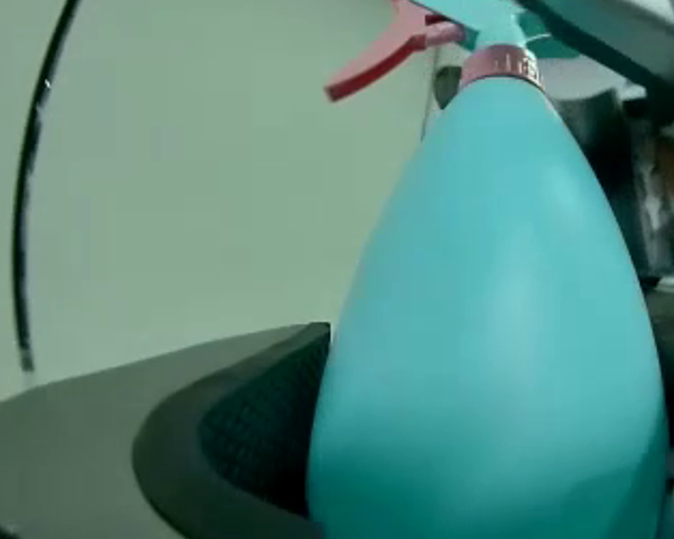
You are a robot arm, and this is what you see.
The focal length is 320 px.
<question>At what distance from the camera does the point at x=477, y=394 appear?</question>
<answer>6.8 cm from the camera.</answer>
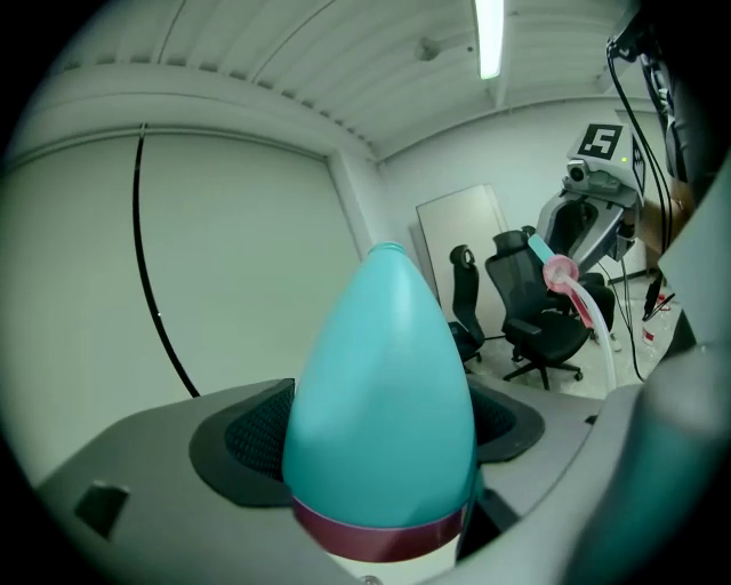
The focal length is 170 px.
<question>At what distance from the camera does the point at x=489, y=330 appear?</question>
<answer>190.9 cm from the camera.</answer>
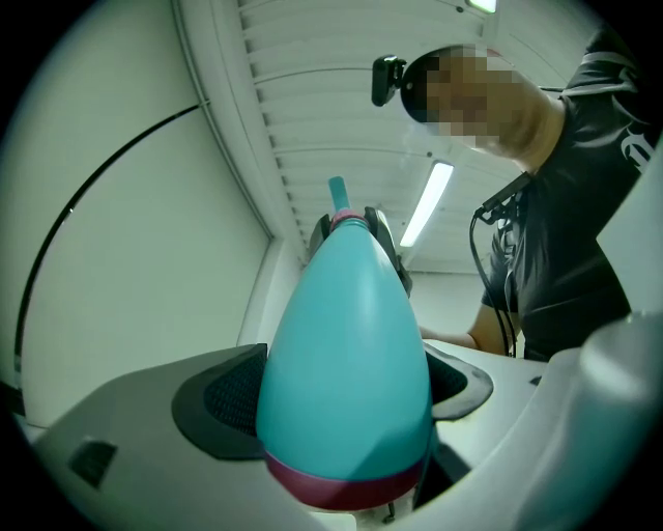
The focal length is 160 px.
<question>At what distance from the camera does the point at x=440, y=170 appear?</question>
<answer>106.7 cm from the camera.</answer>
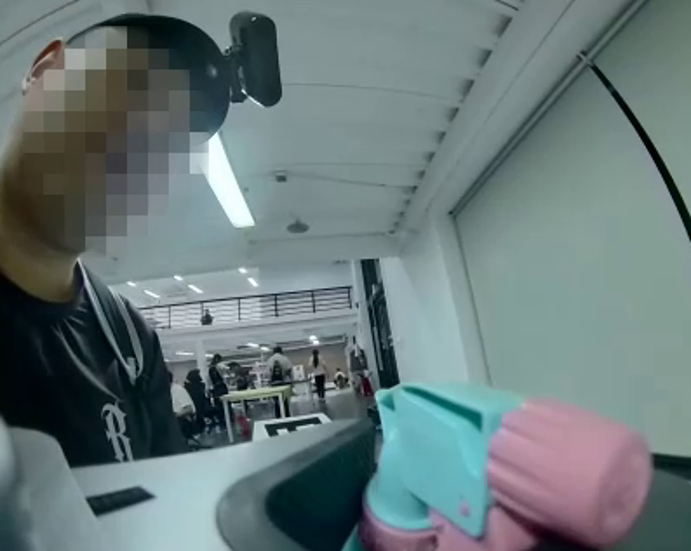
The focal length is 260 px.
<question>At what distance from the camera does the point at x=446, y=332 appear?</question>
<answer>242.6 cm from the camera.</answer>
